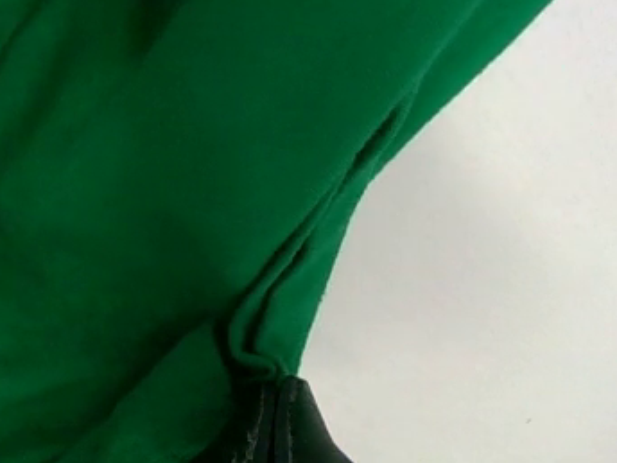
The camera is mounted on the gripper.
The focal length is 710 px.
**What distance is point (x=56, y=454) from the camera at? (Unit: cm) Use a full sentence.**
The distance from the camera to point (x=56, y=454) is 16.4 centimetres.

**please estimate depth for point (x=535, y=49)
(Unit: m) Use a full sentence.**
The range from the camera to point (x=535, y=49) is 0.174 metres.

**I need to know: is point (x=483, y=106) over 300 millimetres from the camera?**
No

